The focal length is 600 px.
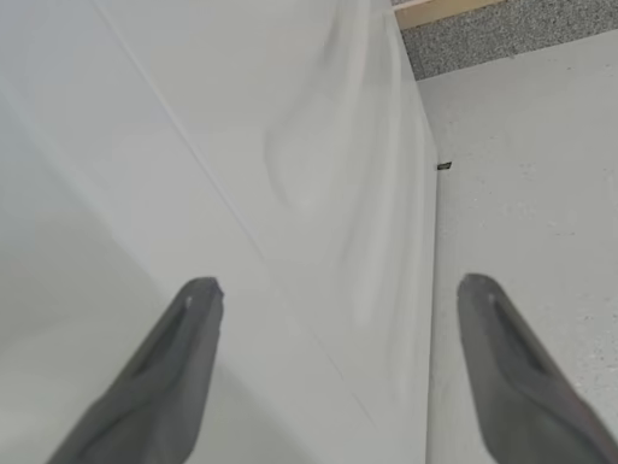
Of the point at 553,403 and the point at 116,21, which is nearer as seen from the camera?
the point at 553,403

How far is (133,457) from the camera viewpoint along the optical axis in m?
0.075

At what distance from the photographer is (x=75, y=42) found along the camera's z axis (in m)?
0.171

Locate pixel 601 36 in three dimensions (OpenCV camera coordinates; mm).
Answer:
(387, -259, 755)

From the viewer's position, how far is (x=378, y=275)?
0.407m

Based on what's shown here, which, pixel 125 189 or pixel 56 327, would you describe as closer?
pixel 125 189

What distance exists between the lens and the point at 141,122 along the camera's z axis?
194mm

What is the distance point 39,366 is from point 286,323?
10.2 cm

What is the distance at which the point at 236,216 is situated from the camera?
0.241 meters

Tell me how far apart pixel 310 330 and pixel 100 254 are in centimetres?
13.1

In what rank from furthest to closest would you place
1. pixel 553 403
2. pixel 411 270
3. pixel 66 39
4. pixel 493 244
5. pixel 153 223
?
pixel 493 244, pixel 411 270, pixel 153 223, pixel 66 39, pixel 553 403

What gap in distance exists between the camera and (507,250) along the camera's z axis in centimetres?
58.3

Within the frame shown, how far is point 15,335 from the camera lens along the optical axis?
0.750 feet

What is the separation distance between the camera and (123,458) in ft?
0.244

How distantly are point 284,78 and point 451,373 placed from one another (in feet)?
1.075

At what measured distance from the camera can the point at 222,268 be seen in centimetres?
22.8

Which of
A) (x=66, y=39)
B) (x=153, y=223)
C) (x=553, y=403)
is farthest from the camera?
(x=153, y=223)

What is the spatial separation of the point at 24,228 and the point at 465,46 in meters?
0.712

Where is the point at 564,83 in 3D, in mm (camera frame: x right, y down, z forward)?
(318, -185, 717)

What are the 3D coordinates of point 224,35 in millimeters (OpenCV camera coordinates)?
(-36, -83, 249)

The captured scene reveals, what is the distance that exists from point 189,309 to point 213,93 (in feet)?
0.511

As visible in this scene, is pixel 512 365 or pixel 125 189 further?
pixel 125 189

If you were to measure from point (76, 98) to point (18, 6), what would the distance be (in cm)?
2.8
